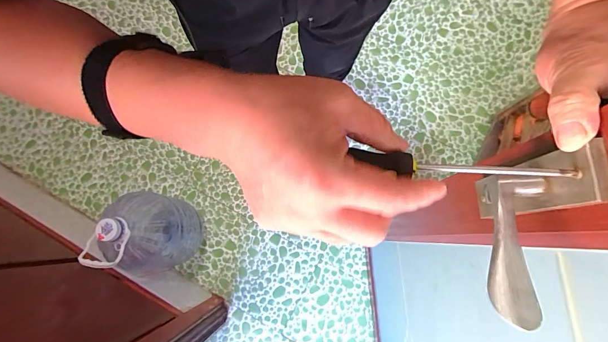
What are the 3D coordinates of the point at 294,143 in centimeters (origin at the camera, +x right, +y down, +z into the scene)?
(-0.6, -1.5, 19.0)

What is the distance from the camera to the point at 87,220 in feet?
3.932

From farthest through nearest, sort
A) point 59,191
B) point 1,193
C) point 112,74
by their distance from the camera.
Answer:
1. point 59,191
2. point 1,193
3. point 112,74

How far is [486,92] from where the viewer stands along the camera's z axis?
1273mm

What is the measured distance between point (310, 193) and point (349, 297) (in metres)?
1.069

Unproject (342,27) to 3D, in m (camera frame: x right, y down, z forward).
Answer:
(0.071, -0.273, 0.644)

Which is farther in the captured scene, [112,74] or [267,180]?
[112,74]

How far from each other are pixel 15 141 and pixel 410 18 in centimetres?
154.2

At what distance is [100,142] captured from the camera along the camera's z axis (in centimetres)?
121.3

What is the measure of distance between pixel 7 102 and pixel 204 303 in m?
1.047

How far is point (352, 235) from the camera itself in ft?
0.697

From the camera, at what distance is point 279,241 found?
1216 millimetres

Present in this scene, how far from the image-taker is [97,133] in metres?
1.220

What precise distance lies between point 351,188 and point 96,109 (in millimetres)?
197

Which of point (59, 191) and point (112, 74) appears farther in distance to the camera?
point (59, 191)

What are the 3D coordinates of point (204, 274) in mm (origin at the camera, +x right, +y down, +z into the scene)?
(-356, 370, 1174)

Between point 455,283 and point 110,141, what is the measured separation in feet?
4.009

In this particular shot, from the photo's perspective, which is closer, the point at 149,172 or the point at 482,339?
the point at 482,339

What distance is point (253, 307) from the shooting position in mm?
1143

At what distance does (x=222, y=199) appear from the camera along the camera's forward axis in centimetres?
122.8

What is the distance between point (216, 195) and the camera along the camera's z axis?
4.052 ft

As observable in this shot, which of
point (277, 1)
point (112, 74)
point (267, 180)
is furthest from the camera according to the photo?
point (277, 1)

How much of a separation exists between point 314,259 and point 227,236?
0.325m
